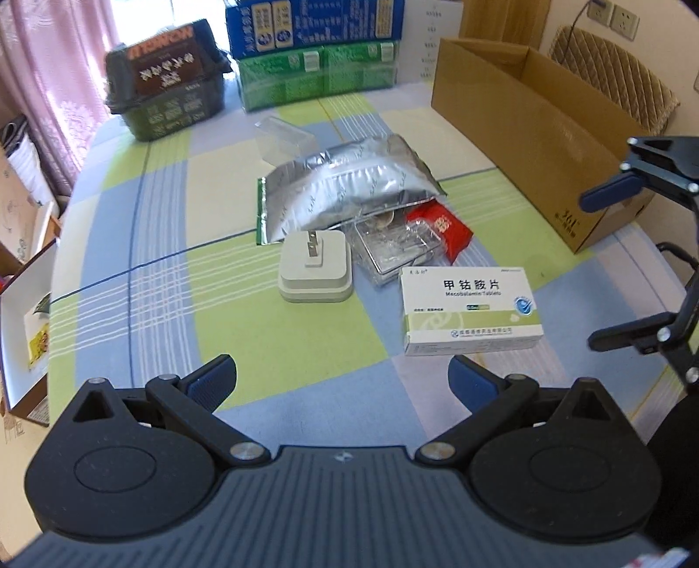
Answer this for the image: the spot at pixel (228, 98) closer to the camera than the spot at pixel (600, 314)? No.
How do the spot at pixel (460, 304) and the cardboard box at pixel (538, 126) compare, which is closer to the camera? The spot at pixel (460, 304).
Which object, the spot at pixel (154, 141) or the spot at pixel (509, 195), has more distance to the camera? The spot at pixel (154, 141).
